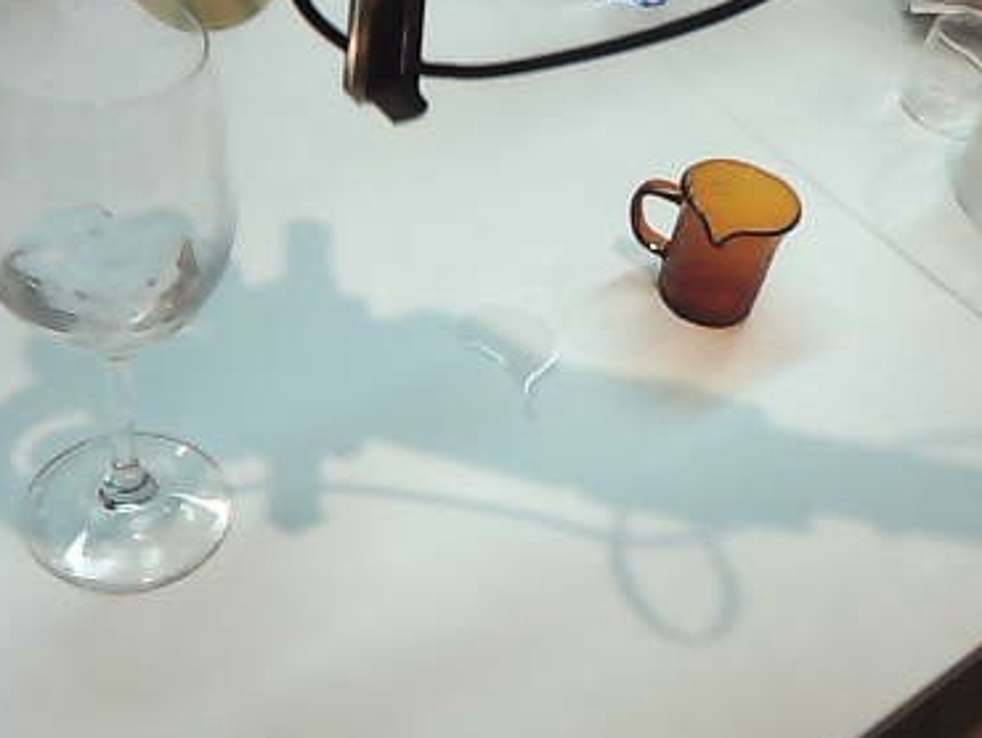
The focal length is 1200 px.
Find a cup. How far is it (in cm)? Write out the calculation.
Pixel: (736, 205)
Opposite edges: (664, 300), (740, 164)
Span in the image = sqrt((740 - 664)^2 + (300 - 164)^2) = 156 px
Physical span ≈ 7.7 cm
Distance from the camera = focal length * physical span / span in the image = 1200 * 7.7 / 156 = 59.2 cm
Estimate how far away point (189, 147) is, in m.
0.322
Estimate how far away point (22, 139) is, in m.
0.302
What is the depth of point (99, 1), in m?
0.334
